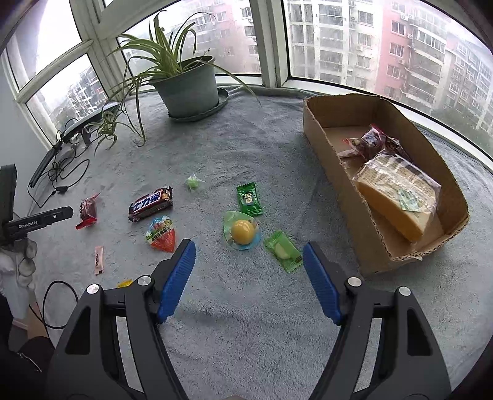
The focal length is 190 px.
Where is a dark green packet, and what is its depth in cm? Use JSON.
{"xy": [247, 192], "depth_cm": 24.3}
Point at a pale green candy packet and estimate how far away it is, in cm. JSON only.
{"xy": [279, 245], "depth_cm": 19.6}
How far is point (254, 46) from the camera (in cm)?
36.7
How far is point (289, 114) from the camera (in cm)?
33.9
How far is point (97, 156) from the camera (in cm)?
39.9
